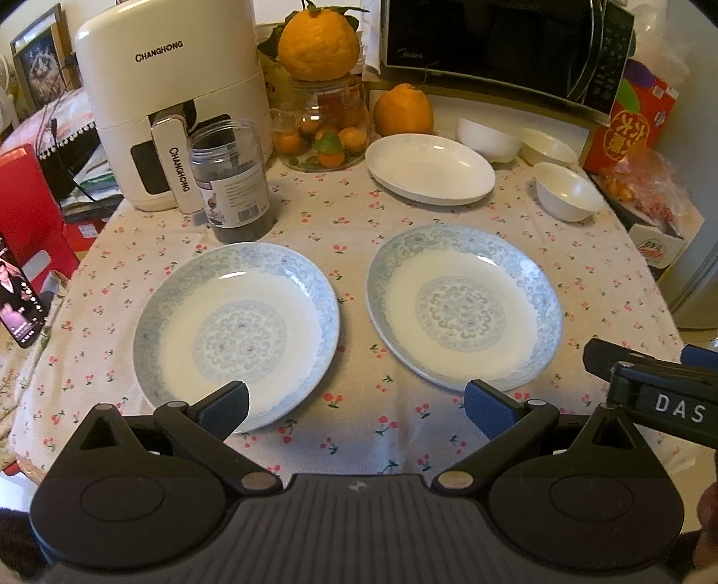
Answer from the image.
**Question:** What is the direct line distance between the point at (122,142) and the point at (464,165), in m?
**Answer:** My estimate is 0.455 meters.

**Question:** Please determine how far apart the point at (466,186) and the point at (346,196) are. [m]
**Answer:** Approximately 0.167 meters.

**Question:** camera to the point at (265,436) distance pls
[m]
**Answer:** I'd say 0.220 meters.

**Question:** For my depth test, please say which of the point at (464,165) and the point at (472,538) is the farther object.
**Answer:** The point at (464,165).

